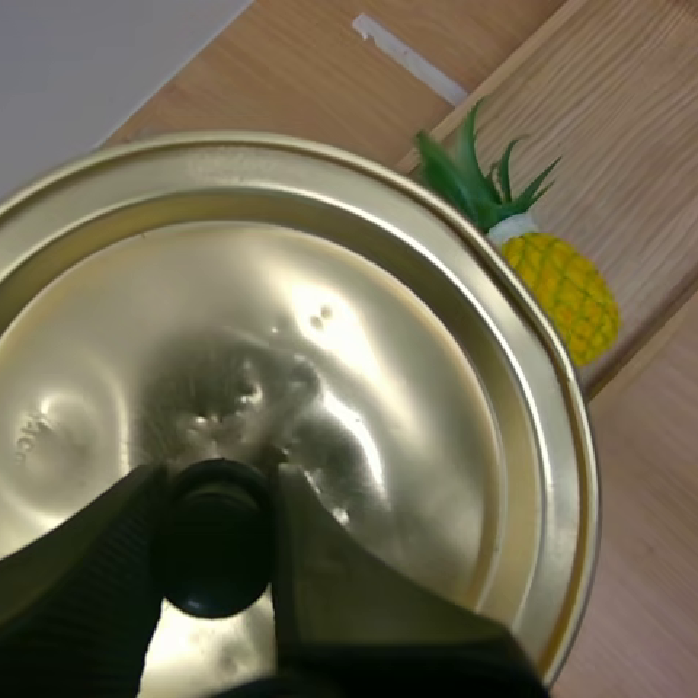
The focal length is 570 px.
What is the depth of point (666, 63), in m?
0.31
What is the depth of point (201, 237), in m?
0.14
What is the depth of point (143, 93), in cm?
34.5
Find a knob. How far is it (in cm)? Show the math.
Location: (218, 531)
Edge pixels: (213, 460), (213, 618)
Apparent size = 618 − 460 = 158 px
Physical size ≈ 3.2 cm
Depth = focal length × physical size ÷ apparent size = 570 × 3.2 ÷ 158 = 11.5 cm
